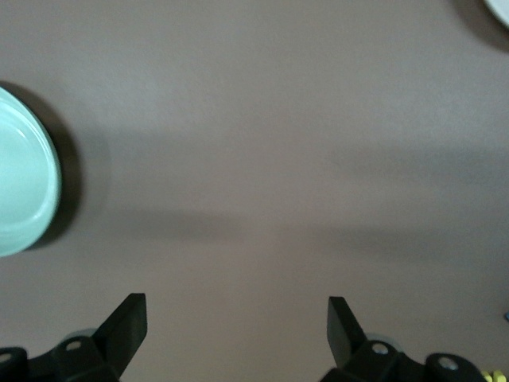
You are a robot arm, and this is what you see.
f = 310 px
1. What translation of the gripper, in its own frame, lands the fingertips on the mint-green plate at 30,179? (in metres) No need to be exact.
The move is 0.25m to the left, 0.06m up and 0.19m forward.
